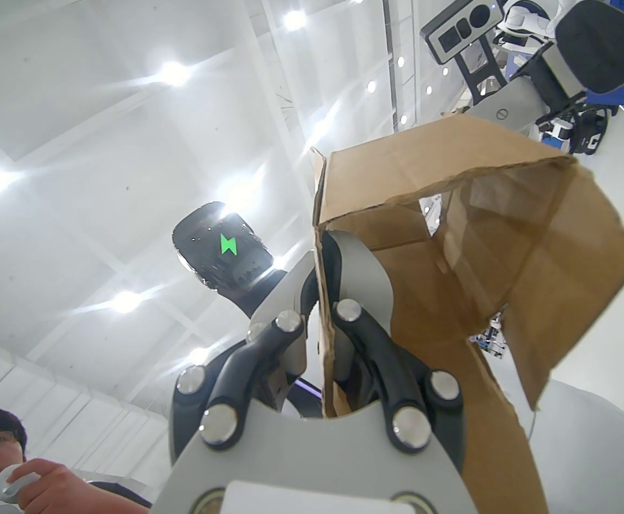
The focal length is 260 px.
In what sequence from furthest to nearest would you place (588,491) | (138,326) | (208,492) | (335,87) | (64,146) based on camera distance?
(335,87) → (138,326) → (64,146) → (588,491) → (208,492)

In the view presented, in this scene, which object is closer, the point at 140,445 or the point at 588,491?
the point at 588,491

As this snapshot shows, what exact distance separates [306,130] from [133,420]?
506.7cm

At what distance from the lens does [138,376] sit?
3.67 metres

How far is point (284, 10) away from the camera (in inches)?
129.42

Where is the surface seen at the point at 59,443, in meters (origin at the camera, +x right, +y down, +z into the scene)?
(-3.190, 2.368, 3.054)

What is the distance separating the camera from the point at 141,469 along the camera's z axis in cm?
381.4

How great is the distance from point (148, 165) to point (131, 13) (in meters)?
1.51

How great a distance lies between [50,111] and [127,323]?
2520 millimetres

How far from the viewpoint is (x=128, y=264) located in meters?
3.18

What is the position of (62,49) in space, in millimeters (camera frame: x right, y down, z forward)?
(-2335, -1942, 2153)

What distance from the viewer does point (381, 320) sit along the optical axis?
0.10 metres

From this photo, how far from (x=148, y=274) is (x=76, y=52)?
8.069 ft

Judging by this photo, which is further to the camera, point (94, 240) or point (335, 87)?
point (335, 87)

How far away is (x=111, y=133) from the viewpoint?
266.1 centimetres

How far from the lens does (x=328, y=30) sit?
12.431ft

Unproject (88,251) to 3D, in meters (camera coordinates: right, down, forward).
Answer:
(-2.530, -0.056, 2.883)

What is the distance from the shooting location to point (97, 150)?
8.644 ft

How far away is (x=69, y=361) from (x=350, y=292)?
439.2cm

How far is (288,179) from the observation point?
4.24m

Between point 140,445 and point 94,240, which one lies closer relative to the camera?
point 94,240

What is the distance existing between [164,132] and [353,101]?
3240mm

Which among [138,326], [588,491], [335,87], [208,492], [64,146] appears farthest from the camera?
[335,87]
